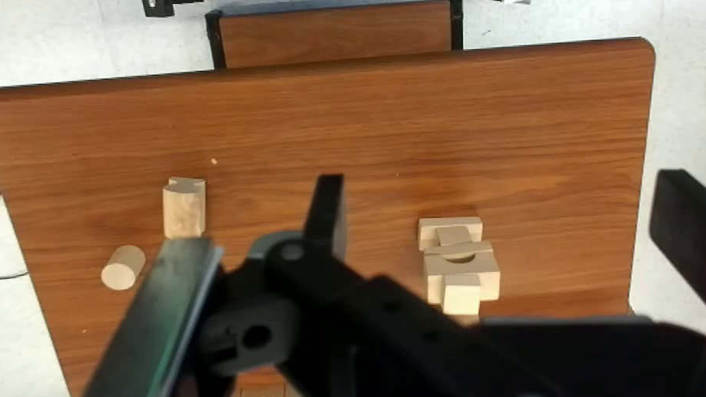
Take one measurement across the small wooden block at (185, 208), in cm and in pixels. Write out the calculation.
Actual size ≈ 3.6 cm
Edges: (163, 208), (205, 208)
Size in pixels = 205 - 163 = 42 px
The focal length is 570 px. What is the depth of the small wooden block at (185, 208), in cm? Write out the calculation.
Distance = focal length * actual size / size in pixels = 570 * 3.6 / 42 = 48.9 cm
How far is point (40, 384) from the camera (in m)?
1.481
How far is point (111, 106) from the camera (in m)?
0.491
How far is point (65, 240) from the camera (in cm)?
53.5
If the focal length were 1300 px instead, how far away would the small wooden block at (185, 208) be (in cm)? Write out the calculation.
Distance = focal length * actual size / size in pixels = 1300 * 3.6 / 42 = 111.4 cm
